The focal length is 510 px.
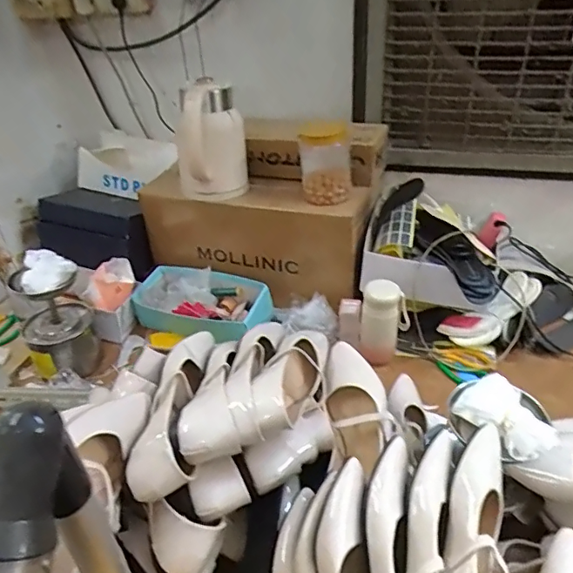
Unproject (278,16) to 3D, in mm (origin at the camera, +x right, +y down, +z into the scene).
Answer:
(-19, -625, 1180)

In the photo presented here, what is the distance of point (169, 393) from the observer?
628mm

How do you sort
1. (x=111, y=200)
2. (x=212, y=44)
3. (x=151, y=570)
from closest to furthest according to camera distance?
(x=151, y=570) → (x=212, y=44) → (x=111, y=200)

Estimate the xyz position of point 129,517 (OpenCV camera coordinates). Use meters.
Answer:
(-0.189, 0.278, 0.611)

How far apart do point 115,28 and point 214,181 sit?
44.0 cm

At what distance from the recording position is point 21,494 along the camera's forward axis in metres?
0.315

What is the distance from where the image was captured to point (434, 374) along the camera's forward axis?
3.343 feet

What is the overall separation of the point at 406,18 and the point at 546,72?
29.8 centimetres

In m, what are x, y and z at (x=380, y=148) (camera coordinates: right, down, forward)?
(0.200, -0.292, 1.077)

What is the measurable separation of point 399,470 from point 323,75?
1056 mm

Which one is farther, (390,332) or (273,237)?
(273,237)

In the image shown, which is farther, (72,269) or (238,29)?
(238,29)

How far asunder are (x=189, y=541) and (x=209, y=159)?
683 millimetres

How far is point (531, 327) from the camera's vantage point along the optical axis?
107.3 cm

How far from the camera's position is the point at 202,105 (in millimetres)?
973

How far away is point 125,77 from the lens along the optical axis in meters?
1.126

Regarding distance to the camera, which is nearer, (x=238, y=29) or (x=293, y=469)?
(x=293, y=469)

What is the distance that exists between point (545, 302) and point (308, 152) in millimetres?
616

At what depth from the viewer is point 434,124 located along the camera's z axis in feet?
3.586

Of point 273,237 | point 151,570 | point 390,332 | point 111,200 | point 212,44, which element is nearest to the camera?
point 151,570

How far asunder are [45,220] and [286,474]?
939 millimetres

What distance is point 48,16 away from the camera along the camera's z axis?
1.071 meters

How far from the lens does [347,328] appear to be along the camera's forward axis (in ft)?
3.407
